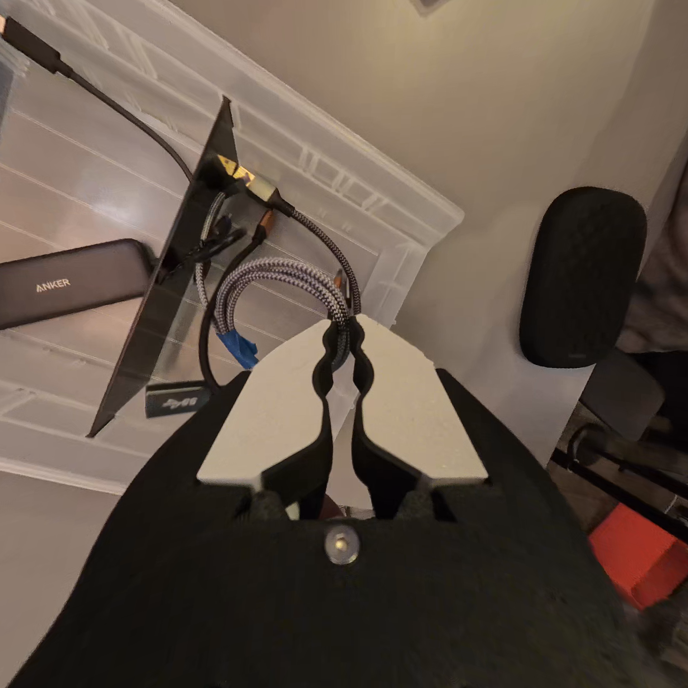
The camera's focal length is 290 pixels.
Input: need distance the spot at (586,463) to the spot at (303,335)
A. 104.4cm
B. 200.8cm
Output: B. 200.8cm
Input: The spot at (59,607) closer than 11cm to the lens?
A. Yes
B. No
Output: B. No
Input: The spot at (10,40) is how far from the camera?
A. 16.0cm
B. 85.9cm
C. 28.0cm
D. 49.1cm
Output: A. 16.0cm
